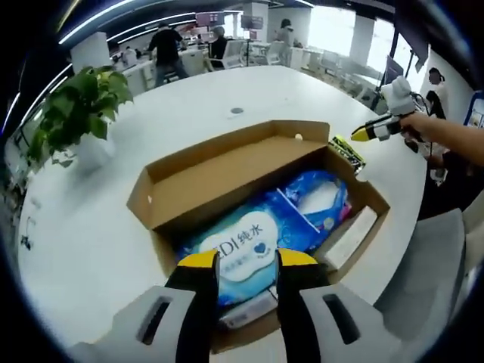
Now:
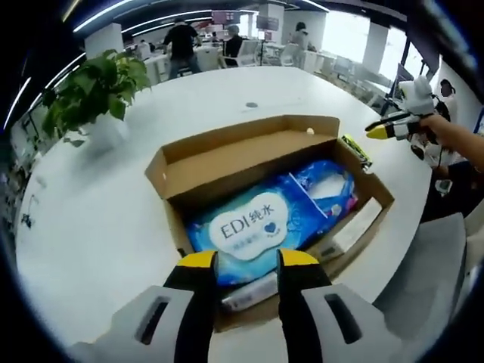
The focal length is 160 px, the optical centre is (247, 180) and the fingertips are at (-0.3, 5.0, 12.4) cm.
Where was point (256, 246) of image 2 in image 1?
[247, 268]
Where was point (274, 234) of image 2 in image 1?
[264, 254]
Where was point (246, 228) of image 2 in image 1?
[235, 250]
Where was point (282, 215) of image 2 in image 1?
[272, 234]
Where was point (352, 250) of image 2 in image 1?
[345, 266]
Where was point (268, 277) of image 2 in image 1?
[262, 295]
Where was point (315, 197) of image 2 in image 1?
[306, 211]
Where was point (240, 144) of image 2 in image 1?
[226, 156]
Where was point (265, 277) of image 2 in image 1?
[258, 296]
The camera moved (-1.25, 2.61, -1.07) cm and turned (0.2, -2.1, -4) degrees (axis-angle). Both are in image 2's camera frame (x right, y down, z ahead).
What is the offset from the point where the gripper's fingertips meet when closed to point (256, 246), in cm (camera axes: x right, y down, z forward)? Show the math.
Match in image 1: (247, 268)
Lens distortion: too large to triangulate
Depth: about 18.9 cm
Right of the camera: about 1.1 cm
Down from the camera: about 8.3 cm
From the fingertips = (right, down, depth) - fingertips = (1.1, 8.3, 18.9) - (-0.3, 5.0, 12.4) = (1.4, 3.3, 6.5) cm
Would the fingertips close on that exact spot? no
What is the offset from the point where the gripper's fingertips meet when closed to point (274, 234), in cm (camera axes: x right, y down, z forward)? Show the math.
Match in image 1: (264, 254)
Lens distortion: too large to triangulate
Depth: about 19.7 cm
Right of the camera: about 3.4 cm
Down from the camera: about 6.9 cm
From the fingertips = (right, down, depth) - fingertips = (3.4, 6.9, 19.7) - (-0.3, 5.0, 12.4) = (3.7, 1.9, 7.3) cm
Would the fingertips close on that exact spot? no
